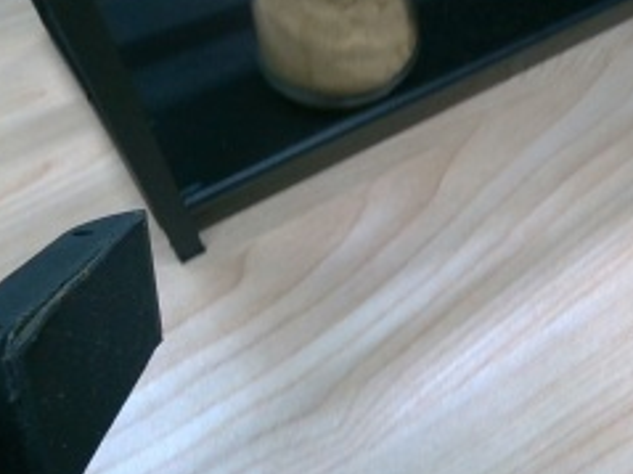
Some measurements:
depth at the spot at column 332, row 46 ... 22.2 centimeters
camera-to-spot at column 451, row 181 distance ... 21.5 centimeters
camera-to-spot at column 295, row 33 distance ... 22.2 centimeters
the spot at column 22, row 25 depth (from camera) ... 35.6 centimeters
